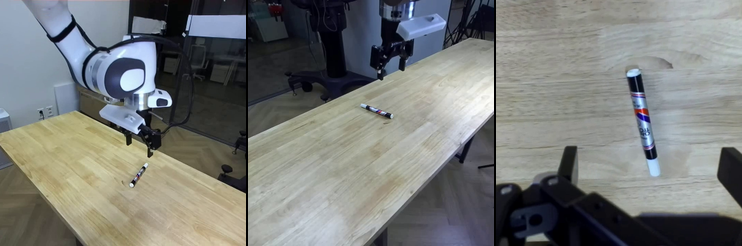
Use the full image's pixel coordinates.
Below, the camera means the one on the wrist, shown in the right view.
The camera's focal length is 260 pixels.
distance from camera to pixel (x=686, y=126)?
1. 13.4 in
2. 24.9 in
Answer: 1. 13.4 in
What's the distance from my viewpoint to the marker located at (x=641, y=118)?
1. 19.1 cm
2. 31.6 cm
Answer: 2. 31.6 cm
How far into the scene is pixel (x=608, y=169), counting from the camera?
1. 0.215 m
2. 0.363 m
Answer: 2. 0.363 m
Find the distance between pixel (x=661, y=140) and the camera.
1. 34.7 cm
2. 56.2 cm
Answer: 1. 34.7 cm
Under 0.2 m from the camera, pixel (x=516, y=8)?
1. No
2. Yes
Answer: 1. No
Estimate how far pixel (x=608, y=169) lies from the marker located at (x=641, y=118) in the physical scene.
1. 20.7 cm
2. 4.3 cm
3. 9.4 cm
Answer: 3. 9.4 cm
